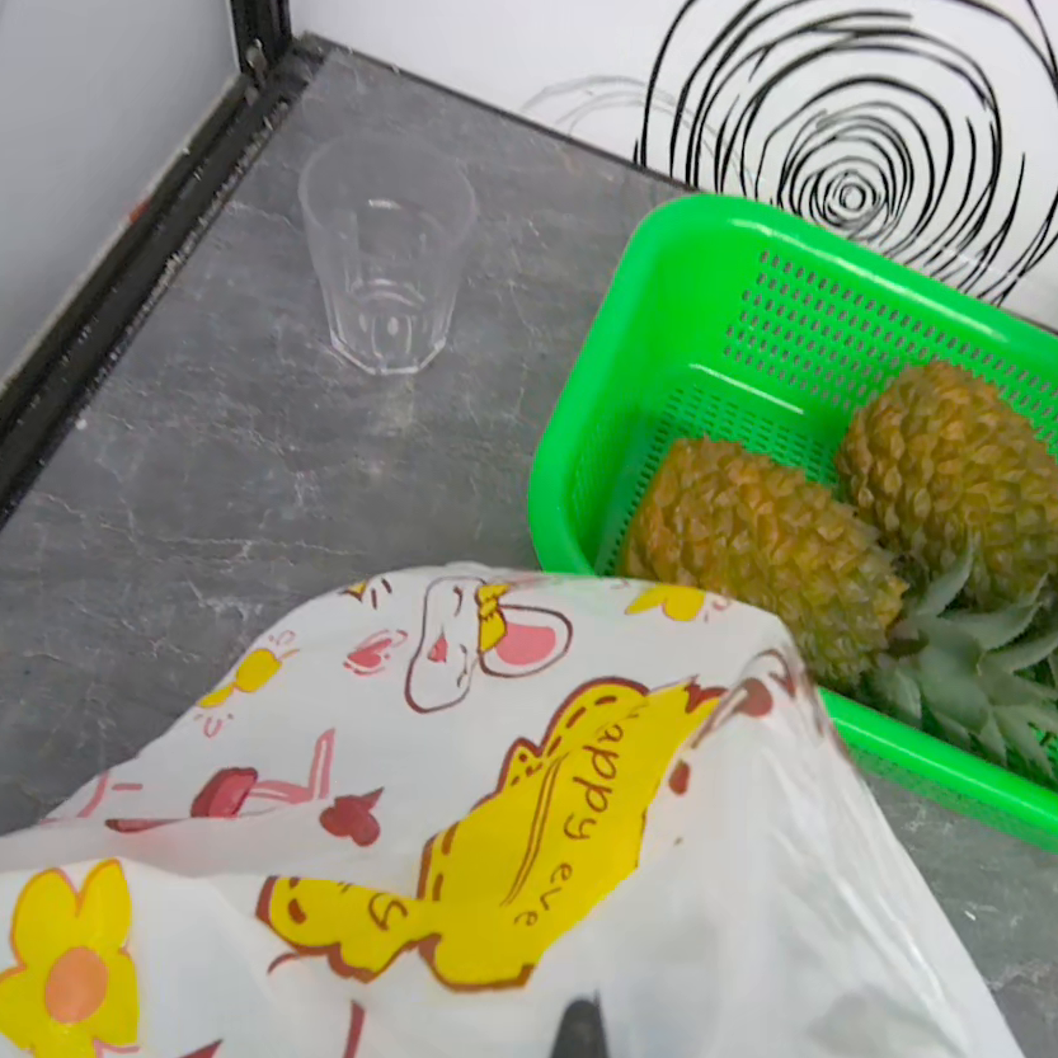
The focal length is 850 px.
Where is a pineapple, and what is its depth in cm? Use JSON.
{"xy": [949, 473], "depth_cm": 42.7}
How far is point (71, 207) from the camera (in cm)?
48.0
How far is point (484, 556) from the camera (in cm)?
44.0
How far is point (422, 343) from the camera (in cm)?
46.6
